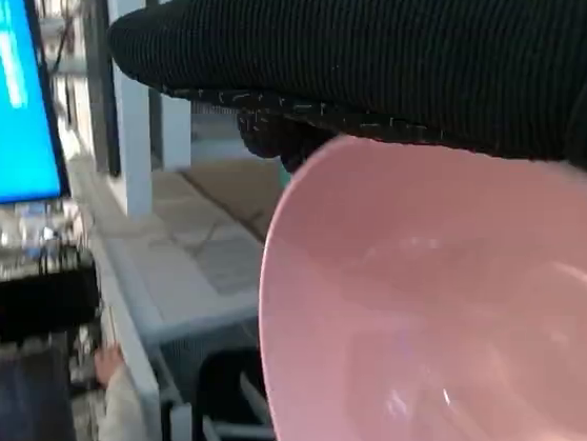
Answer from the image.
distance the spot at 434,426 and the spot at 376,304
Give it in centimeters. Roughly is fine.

5 cm.

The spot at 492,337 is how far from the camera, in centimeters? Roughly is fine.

16 cm.

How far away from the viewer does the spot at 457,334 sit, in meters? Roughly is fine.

0.16 m.

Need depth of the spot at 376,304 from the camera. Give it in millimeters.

167 mm.

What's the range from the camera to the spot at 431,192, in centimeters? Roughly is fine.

12 cm.

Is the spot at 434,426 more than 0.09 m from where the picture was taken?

Yes.

